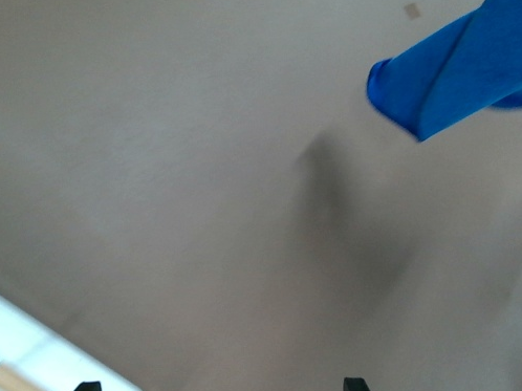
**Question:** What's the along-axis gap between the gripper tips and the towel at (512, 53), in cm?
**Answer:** 15.8

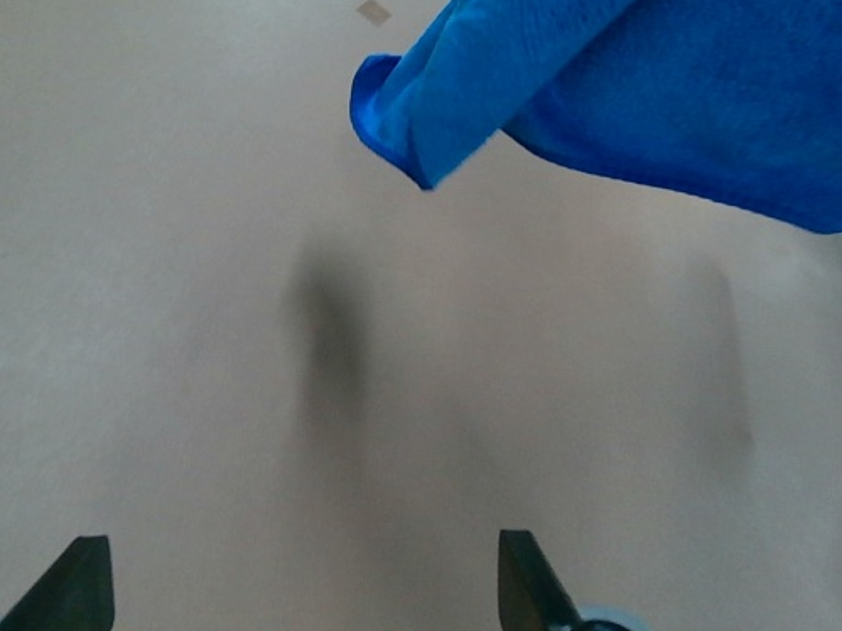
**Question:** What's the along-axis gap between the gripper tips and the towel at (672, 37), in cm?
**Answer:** 8.6

